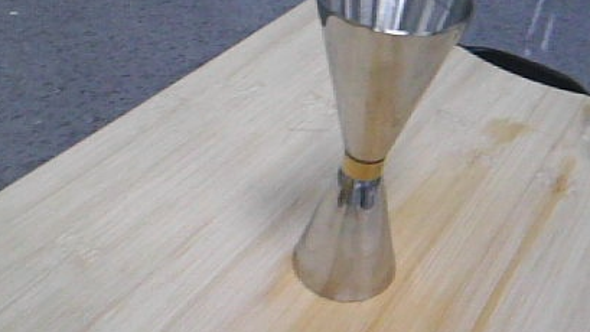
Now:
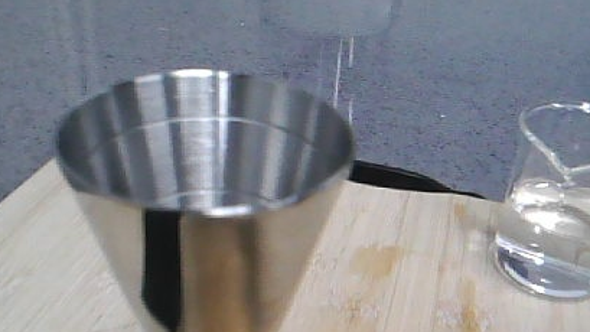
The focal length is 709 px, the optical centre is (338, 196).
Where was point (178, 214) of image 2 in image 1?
[362, 27]
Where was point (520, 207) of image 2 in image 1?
out of view
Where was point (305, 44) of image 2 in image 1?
out of view
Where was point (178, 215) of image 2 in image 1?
[361, 28]
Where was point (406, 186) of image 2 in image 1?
[548, 82]
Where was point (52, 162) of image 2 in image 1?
[287, 14]
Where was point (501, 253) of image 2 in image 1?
out of view
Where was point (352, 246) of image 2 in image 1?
[489, 116]
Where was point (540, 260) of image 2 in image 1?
out of view
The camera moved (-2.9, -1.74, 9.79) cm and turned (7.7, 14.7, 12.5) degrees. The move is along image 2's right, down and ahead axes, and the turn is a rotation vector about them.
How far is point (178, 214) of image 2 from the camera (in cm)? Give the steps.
Match in image 1: (362, 27)
Lens distortion: small
Corrected for the turn = (362, 27) rotated by (-7.7, -14.7, -12.5) degrees = (153, 140)
Parallax in y = 140 - 214 = -74 px
Pixels from centre = 140 - 196 = -56 px
Depth = (focal length * move down - pixels from centre * move ahead) / parallax = (709 * (-1.74) - (-56) * 9.79) / (-74) = (-1233.66 - (-548.24)) / (-74) = -685.42 / (-74) = 9.3 cm
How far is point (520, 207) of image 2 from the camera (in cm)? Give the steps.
Match in image 1: out of view, so can't triangulate
Depth ≈ 26.9 cm
